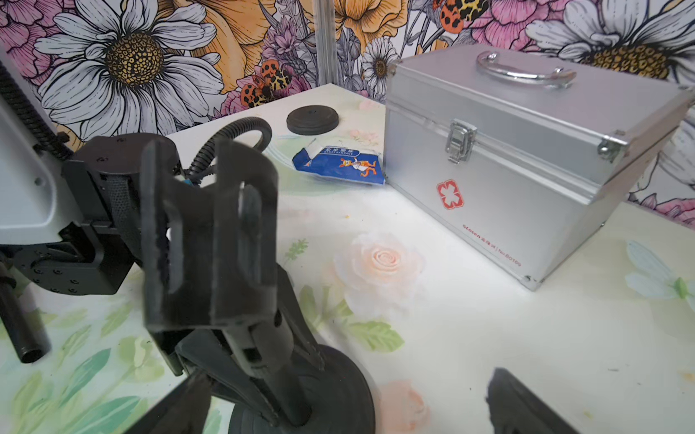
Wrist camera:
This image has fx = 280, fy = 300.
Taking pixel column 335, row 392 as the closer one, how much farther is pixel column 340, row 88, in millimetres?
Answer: 530mm
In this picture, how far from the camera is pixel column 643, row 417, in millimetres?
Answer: 217mm
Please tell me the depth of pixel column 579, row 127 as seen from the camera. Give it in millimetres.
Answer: 215mm
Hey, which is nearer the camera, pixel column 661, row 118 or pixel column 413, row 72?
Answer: pixel column 661, row 118
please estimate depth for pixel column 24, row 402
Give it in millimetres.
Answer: 238mm
